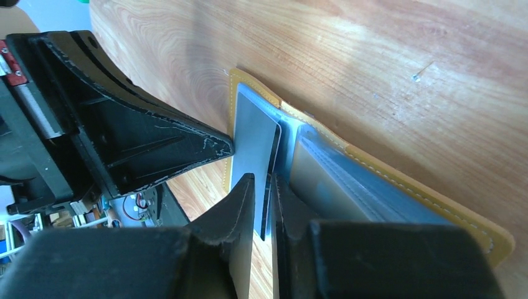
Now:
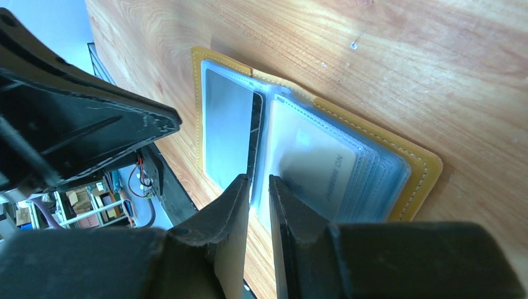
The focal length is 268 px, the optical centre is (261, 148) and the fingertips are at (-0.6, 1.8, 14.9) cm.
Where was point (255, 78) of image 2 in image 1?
[283, 111]
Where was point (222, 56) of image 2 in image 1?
[255, 82]
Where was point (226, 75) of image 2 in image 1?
[256, 102]
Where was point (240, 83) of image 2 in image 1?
[267, 113]
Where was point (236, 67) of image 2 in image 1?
[266, 96]
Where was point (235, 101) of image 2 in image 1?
[262, 131]
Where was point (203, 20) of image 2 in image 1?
[227, 41]
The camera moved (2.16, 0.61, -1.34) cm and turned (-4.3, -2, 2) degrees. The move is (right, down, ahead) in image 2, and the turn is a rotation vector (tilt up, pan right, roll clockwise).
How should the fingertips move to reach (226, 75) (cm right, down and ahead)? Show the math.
Match in image 1: (256, 102)
Lens distortion: small
Without the rotation = (256, 102) rotated by (4.3, 2, -2) degrees = (263, 81)
Shift in x = 263 - 226 = 37 px
Pixels from centre = 263 - 261 = 2 px
Depth = (focal length × move right - pixels from centre × move ahead) / shift = (268 × 2.16 - 2 × (-1.34)) / 37 = (578.88 - (-2.68)) / 37 = 581.56 / 37 = 15.7 cm
Right of the camera = (x - centre x) × depth / focal length = (226 - 261) × 15.7 / 268 = -2.1 cm
Down from the camera = (y - centre y) × depth / focal length = (75 - 148) × 15.7 / 268 = -4.3 cm
From the fingertips = (right, down, depth) - fingertips = (-2.1, -4.3, 15.7) - (-0.6, 1.8, 14.9) = (-1.5, -6.1, 0.8) cm
Between the fingers? no
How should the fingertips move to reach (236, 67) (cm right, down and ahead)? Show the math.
Match in image 1: (266, 96)
Lens distortion: small
Without the rotation = (266, 96) rotated by (4.3, 2, -2) degrees = (273, 74)
Shift in x = 273 - 236 = 37 px
Pixels from centre = 273 - 261 = 12 px
Depth = (focal length × move right - pixels from centre × move ahead) / shift = (268 × 2.16 - 12 × (-1.34)) / 37 = (578.88 - (-16.08)) / 37 = 594.96 / 37 = 16.1 cm
Right of the camera = (x - centre x) × depth / focal length = (236 - 261) × 16.1 / 268 = -1.5 cm
Down from the camera = (y - centre y) × depth / focal length = (67 - 148) × 16.1 / 268 = -4.9 cm
From the fingertips = (right, down, depth) - fingertips = (-1.5, -4.9, 16.1) - (-0.6, 1.8, 14.9) = (-0.9, -6.7, 1.2) cm
Between the fingers? no
